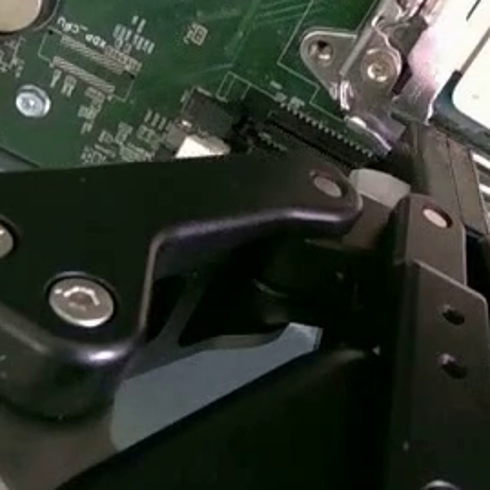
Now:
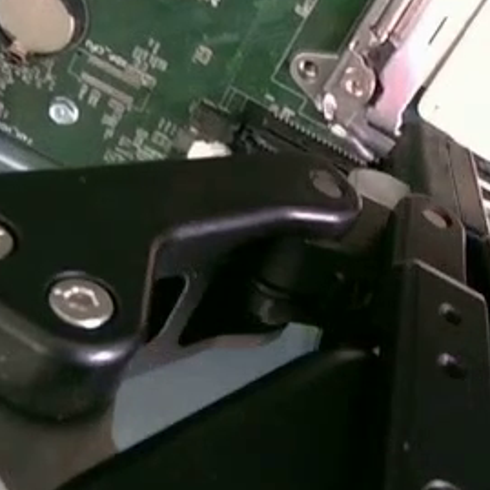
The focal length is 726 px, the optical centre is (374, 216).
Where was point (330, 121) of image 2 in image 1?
[347, 112]
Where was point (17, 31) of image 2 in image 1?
out of view
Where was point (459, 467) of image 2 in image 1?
on the gripper
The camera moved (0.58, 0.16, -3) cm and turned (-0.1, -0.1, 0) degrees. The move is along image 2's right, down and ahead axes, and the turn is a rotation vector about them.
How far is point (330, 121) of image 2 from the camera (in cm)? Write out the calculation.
In image 1: (347, 112)
Lens distortion: small
With the camera's turn undone = (347, 112) rotated by (0.1, 0.1, 0) degrees = (348, 111)
Disparity in x = 348 - 330 = 18 px
Pixels from centre = 348 - 374 = -26 px
Depth = (focal length · move right - pixels from centre · move ahead) / disparity = (726 · 0.58 - (-26) · (-3)) / 18 = (421.08 - 78) / 18 = 343.08 / 18 = 19.1 cm
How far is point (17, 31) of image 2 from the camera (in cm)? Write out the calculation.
In image 1: out of view, so can't triangulate
Depth ≈ 18.3 cm
